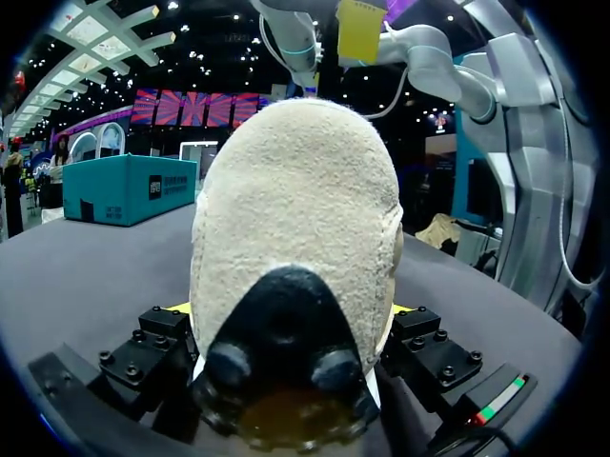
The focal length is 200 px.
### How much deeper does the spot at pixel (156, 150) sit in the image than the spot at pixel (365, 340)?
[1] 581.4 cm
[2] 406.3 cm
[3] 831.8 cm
[2] 406.3 cm

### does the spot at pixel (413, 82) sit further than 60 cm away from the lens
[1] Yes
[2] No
[2] No

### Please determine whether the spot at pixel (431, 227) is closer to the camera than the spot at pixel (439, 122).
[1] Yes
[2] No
[1] Yes

